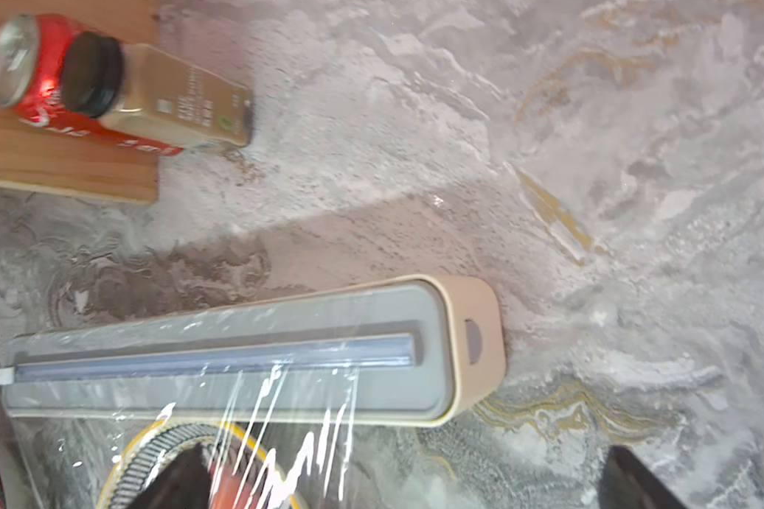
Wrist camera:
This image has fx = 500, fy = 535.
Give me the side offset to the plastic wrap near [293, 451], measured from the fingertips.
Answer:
6.3 cm left
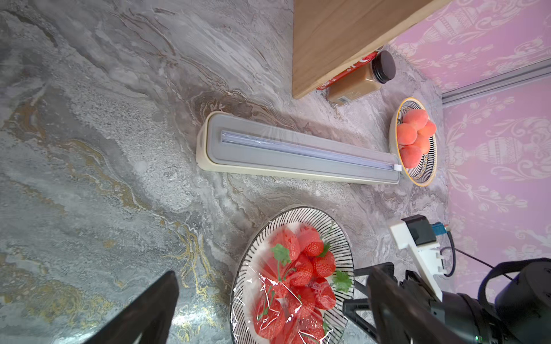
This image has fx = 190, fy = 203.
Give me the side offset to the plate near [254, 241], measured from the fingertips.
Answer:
2.4 cm left
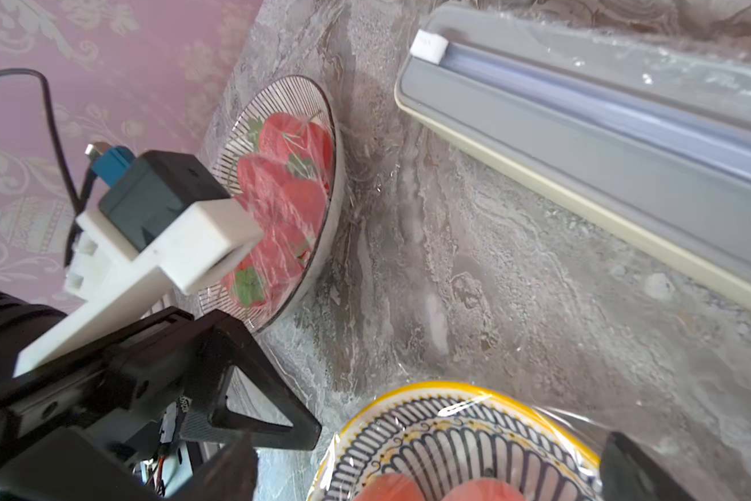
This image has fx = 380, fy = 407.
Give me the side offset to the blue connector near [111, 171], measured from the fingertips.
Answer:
12.4 cm left
